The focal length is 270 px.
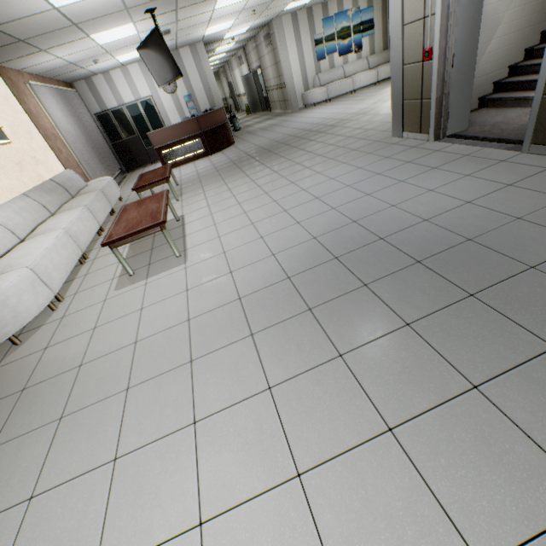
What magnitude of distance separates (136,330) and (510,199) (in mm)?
3800

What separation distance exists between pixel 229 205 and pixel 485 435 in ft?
14.2

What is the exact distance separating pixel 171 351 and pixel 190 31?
33.7ft

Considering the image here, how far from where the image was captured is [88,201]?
529 centimetres

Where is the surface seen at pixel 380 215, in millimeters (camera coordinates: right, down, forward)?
(1199, -645, 3057)

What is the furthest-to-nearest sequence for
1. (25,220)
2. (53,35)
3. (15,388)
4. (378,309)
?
(53,35), (25,220), (15,388), (378,309)

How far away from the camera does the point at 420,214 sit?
2.85 meters

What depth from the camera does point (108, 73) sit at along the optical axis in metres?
10.0

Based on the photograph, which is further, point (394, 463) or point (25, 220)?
point (25, 220)

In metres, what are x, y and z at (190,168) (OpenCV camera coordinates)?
(-2.54, -3.23, 8.43)

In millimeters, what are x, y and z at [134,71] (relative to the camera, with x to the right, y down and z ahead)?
(-5177, -7535, 10195)

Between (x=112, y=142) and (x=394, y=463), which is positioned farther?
(x=112, y=142)

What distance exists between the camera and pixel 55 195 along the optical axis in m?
5.42

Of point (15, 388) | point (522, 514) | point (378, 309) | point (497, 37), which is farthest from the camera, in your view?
point (497, 37)

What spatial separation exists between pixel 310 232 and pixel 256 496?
8.16 feet

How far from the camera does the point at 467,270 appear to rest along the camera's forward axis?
2061 millimetres

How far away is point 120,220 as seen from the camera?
3807 mm

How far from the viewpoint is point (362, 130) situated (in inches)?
252

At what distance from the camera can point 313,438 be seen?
1.43 metres

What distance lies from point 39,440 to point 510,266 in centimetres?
354

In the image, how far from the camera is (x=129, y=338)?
252 cm

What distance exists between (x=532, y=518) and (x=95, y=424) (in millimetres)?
2344
